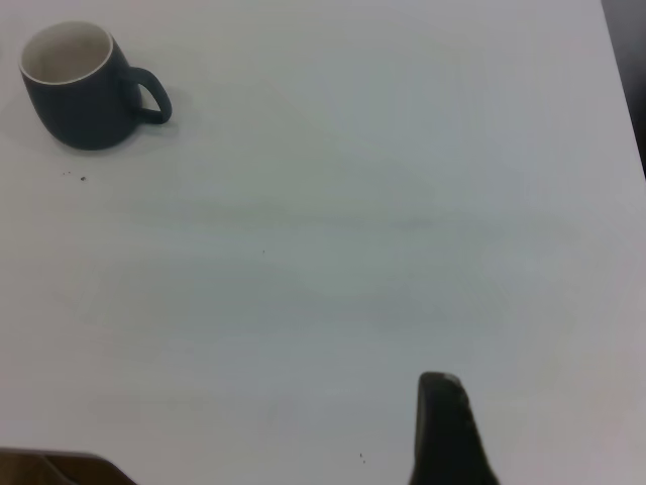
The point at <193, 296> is 0cm above the table.
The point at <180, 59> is 0cm above the table.
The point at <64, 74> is 6cm above the table.
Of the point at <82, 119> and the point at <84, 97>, the point at <84, 97> is higher.
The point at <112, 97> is 6cm above the table.
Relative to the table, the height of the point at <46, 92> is 8cm.
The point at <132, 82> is 5cm above the table.
